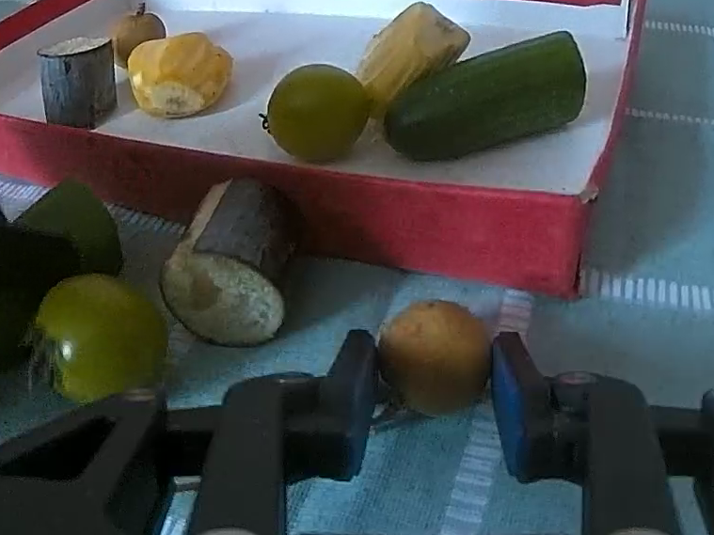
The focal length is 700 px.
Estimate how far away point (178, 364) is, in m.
0.18
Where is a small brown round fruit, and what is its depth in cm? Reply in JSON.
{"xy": [436, 345], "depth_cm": 13.8}
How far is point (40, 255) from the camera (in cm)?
15.8
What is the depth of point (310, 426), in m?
0.09
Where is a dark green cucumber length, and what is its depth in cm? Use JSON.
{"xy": [519, 90], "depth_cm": 24.4}
